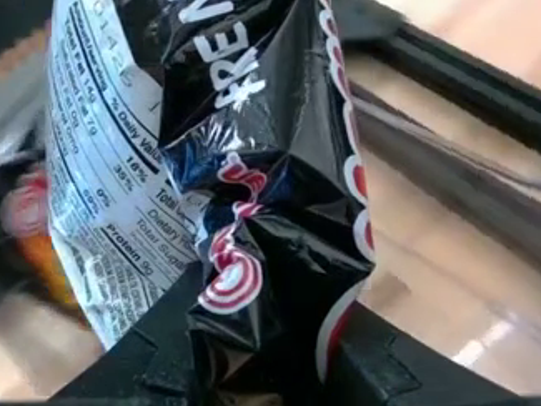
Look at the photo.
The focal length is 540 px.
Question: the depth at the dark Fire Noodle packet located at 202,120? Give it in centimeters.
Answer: The dark Fire Noodle packet located at 202,120 appears at a camera distance of 9.2 cm.

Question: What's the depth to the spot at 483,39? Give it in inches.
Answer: Seen from the camera, the spot at 483,39 lies at a depth of 12.9 in.

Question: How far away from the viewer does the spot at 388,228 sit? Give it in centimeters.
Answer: The camera sees the spot at 388,228 at a depth of 29.0 cm.

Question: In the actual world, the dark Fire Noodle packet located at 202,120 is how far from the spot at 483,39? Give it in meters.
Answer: The distance from the dark Fire Noodle packet located at 202,120 to the spot at 483,39 is 0.283 m.

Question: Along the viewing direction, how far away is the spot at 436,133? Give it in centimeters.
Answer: In camera coordinates, the spot at 436,133 has a depth of 30.4 cm.

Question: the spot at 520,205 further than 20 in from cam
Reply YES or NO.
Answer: NO

